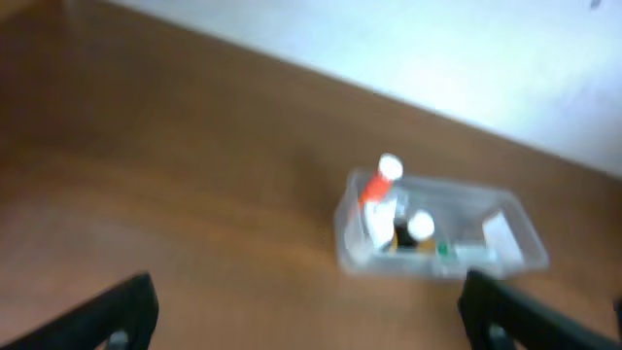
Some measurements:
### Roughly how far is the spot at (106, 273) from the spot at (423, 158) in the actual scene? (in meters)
It's about 0.604 m.

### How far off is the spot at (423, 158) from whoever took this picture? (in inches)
About 27.3 in from the camera.

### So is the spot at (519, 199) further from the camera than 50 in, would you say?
Nope.

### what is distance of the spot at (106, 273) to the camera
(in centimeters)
Depth: 37.9 cm.

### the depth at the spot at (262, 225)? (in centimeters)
It's roughly 48.1 cm from the lens.

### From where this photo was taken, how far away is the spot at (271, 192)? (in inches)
Looks like 20.4 in.

